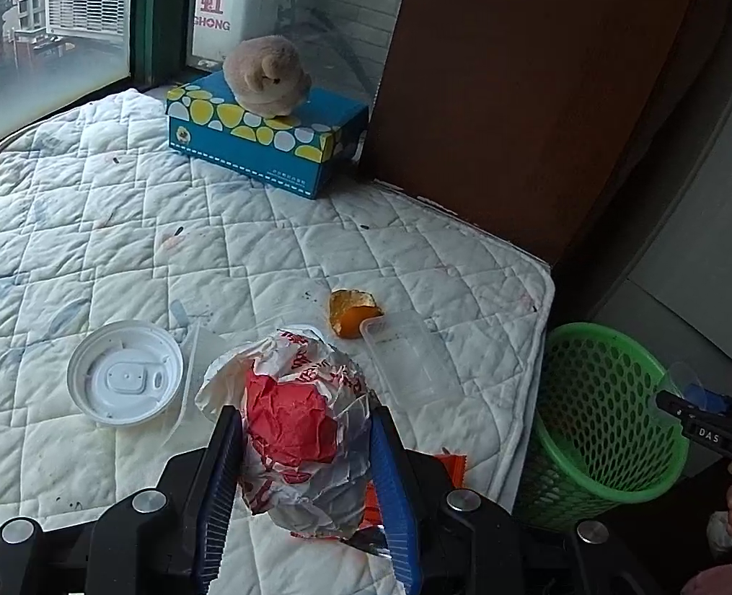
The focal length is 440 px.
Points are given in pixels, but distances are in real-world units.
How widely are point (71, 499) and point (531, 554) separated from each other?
0.991 ft

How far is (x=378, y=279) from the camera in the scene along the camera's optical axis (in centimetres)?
45.8

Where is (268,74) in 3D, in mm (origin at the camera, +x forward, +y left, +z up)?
(387, 89, 219)

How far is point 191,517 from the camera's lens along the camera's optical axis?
0.232 feet

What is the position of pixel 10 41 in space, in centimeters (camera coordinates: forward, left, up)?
(40.0, 48.8, 38.0)

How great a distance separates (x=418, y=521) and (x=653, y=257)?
839 millimetres

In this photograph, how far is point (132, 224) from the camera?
431mm

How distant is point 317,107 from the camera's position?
0.519 metres

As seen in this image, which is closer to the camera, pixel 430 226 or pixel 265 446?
pixel 265 446

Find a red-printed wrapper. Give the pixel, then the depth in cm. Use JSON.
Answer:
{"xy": [303, 430], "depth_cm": 10.3}

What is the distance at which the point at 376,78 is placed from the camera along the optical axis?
3.832 feet

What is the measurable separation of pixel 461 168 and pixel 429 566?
528 mm

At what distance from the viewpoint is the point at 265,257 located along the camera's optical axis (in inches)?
17.40

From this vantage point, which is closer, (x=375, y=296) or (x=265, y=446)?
(x=265, y=446)

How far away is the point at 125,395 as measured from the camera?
300mm

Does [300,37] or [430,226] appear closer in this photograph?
[430,226]

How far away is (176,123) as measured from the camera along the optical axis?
0.506 m

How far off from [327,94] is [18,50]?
1.557ft

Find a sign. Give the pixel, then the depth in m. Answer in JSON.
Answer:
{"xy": [213, 16], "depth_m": 0.839}
